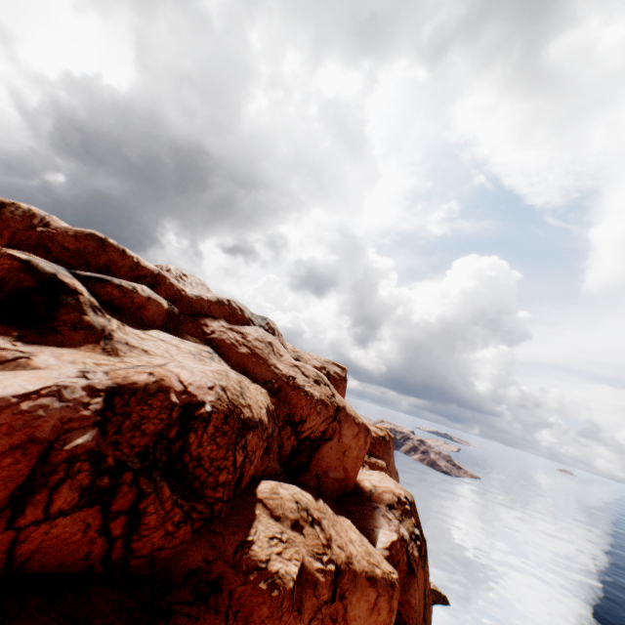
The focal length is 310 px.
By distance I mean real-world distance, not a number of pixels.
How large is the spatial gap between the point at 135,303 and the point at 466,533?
287ft

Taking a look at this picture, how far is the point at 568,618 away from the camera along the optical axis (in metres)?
50.2

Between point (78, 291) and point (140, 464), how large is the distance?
13.6 m

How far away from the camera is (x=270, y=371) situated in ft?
101

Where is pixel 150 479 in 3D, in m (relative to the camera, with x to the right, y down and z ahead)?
(-7.37, 7.59, 14.25)

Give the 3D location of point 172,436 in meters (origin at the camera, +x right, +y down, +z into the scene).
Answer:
(-7.18, 6.32, 16.00)

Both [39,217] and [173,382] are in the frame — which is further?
[39,217]

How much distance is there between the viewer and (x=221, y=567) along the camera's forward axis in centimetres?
1590

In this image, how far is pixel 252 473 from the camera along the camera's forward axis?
21.7m

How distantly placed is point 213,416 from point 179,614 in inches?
330

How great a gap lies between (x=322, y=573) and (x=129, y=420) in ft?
46.8

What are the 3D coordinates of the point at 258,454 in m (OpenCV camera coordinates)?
(-3.72, 9.75, 21.44)

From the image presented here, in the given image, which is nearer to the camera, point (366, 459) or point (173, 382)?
point (173, 382)

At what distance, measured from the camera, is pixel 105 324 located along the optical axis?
68.2 ft

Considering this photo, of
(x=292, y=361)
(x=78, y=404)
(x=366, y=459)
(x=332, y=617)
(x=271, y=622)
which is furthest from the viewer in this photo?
(x=366, y=459)

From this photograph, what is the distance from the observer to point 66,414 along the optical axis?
1356cm

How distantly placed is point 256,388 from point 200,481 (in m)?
11.0

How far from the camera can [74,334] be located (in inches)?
757

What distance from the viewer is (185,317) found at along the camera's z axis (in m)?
29.8

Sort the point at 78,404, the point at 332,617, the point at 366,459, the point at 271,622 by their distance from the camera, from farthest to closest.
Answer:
the point at 366,459
the point at 332,617
the point at 271,622
the point at 78,404

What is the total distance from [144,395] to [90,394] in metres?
2.29

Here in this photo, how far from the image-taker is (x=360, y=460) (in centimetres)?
3619

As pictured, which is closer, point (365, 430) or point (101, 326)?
point (101, 326)
